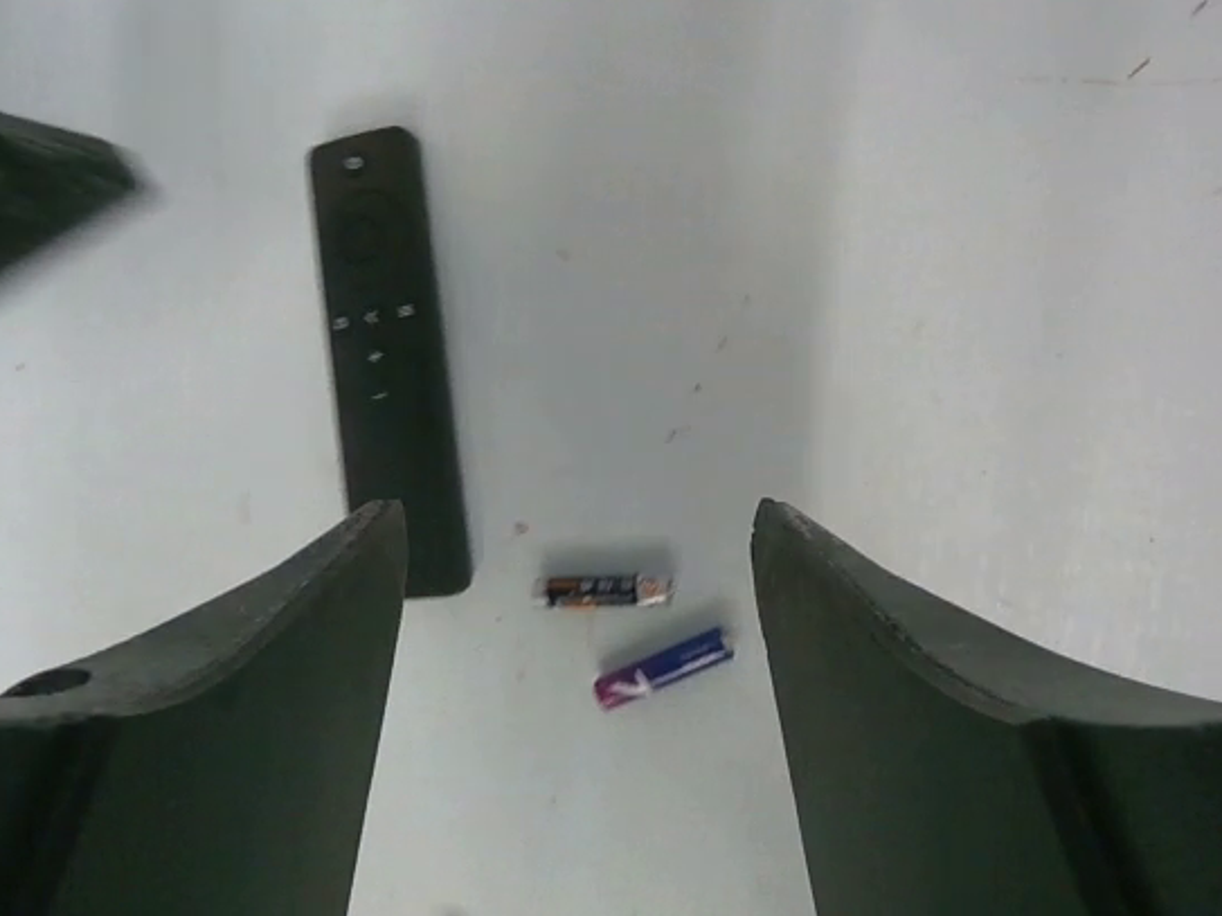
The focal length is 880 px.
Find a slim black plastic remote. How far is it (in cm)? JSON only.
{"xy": [372, 214], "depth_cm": 28.6}
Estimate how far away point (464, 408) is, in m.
0.290
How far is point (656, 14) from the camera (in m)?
0.270
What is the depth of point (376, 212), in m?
0.286
